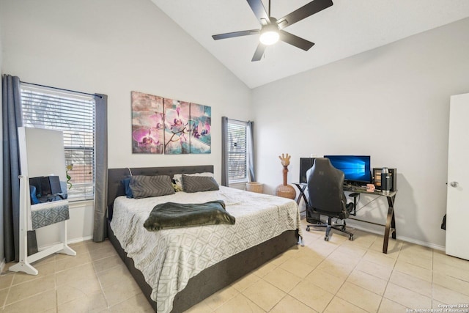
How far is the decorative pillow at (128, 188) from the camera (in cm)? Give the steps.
Opposite edges: (125, 177), (129, 198)
Actual span ≈ 32.7 cm
Span in pixels = sqrt((129 - 125)^2 + (198 - 177)^2) = 21 px
Focal length ≈ 190 px
Depth = focal length * actual span / span in pixels = 190 * 32.7 / 21 = 295.9 cm
